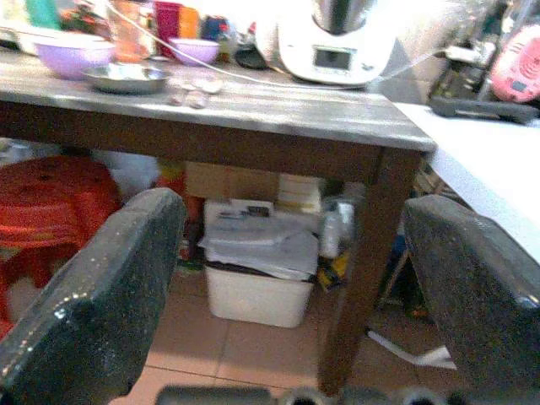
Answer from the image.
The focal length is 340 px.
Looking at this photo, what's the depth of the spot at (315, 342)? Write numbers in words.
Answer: One thousand forty-one millimetres
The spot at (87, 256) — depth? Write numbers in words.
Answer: Sixty-four millimetres
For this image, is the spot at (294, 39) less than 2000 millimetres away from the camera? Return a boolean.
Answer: True
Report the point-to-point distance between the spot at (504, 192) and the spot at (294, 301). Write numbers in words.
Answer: Seven hundred thirty-seven millimetres
